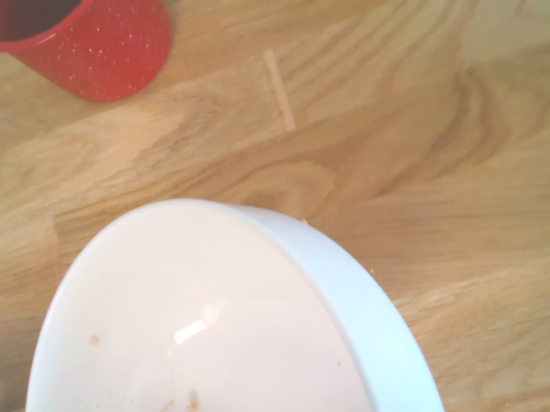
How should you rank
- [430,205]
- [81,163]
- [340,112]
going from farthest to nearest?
[81,163] → [340,112] → [430,205]

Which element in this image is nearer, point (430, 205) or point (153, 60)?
point (430, 205)

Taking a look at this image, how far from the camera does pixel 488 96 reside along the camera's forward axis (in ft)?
0.847

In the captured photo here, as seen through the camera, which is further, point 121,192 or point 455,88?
point 121,192

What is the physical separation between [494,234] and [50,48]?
220 mm

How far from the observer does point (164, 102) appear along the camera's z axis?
300 millimetres

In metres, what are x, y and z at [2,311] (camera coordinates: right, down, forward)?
(-0.155, 0.062, 0.298)

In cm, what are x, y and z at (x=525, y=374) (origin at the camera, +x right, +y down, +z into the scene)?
(10.7, 7.4, 22.5)

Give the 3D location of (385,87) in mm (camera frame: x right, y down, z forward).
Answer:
(57, -60, 272)

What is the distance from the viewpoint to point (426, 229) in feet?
0.819

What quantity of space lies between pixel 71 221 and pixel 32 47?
0.103 metres

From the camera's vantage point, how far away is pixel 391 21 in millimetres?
280

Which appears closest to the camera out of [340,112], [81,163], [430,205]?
[430,205]

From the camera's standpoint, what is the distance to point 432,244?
24.7 cm

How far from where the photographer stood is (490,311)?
9.23 inches

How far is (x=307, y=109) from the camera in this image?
0.915 ft

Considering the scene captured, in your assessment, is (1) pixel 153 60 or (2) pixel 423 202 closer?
(2) pixel 423 202

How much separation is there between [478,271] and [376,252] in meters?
0.046

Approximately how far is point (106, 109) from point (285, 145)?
112mm

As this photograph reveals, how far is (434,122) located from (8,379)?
0.873 ft

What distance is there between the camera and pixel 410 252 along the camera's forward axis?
9.80 inches

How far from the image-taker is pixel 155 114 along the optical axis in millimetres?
300
